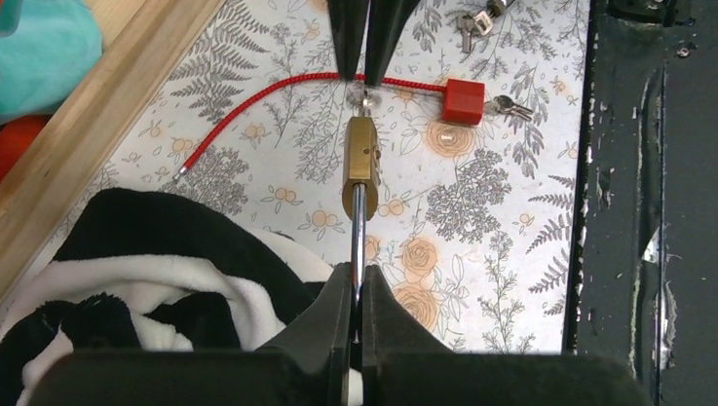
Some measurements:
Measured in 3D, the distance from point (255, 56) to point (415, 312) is 255 mm.
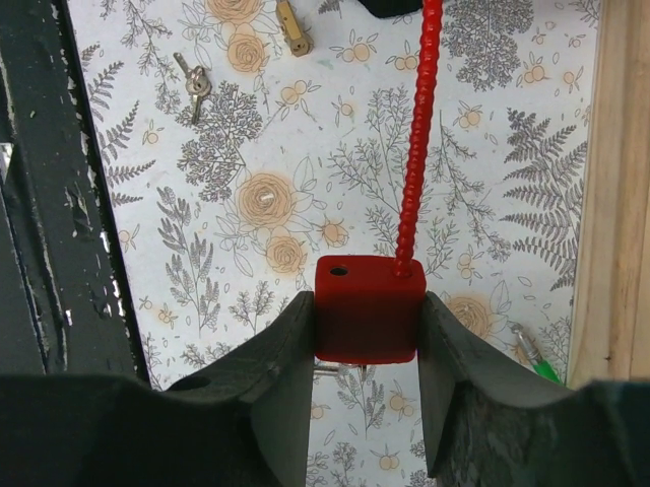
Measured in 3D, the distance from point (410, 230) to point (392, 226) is 195 mm.
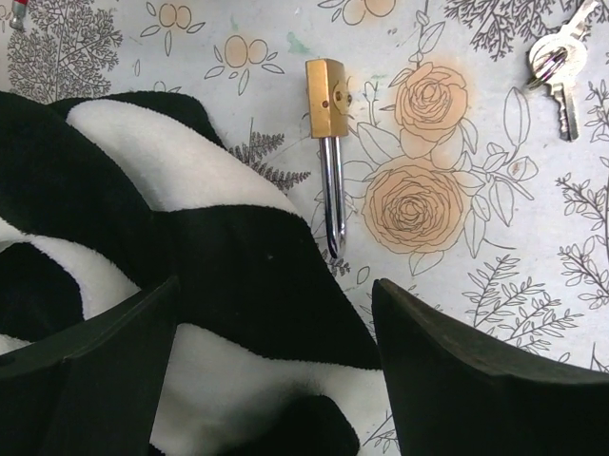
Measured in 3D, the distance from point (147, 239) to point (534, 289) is 144 mm.
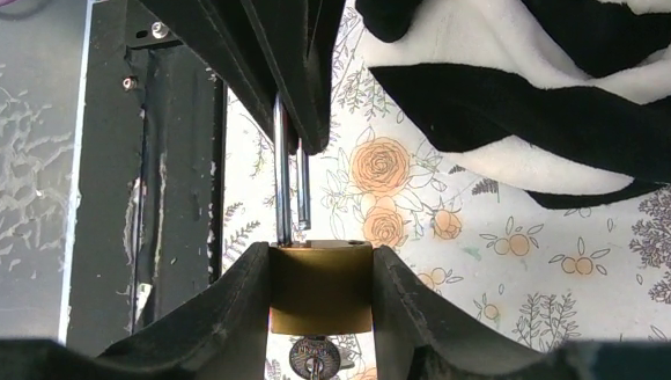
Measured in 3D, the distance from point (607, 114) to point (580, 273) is 104 mm.
